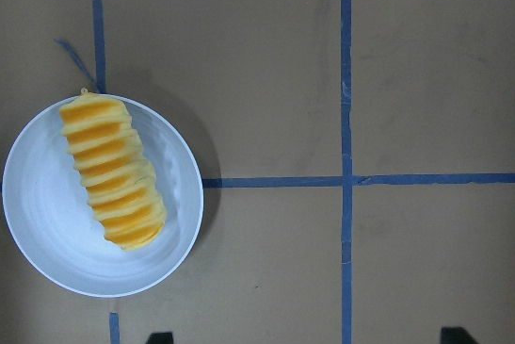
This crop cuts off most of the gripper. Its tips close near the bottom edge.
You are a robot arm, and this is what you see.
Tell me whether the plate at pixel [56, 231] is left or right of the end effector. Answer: Easy: left.
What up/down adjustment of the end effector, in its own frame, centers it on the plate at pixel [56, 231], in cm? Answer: It's 2.6 centimeters down.
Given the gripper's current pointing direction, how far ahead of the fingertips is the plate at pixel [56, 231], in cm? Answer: 29.2 centimeters more.
